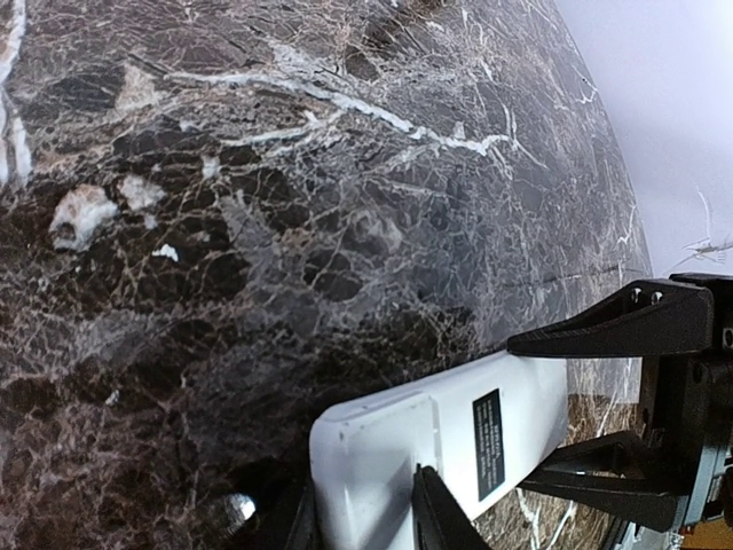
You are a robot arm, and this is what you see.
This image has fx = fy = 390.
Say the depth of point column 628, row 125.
18.2 inches

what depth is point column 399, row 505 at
3.5 inches

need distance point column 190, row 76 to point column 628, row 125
24.0 inches

